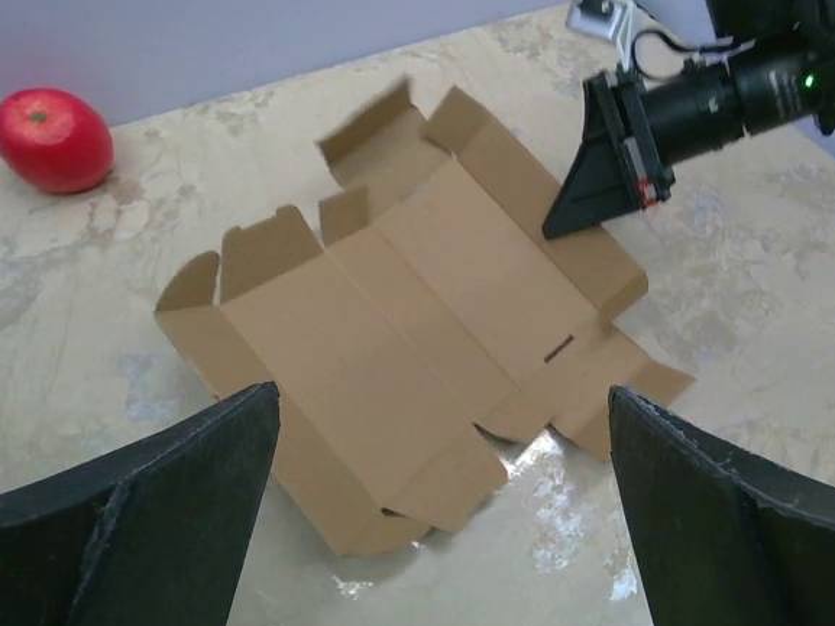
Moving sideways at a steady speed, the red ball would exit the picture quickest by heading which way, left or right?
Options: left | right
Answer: left
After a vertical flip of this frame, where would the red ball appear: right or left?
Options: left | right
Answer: left
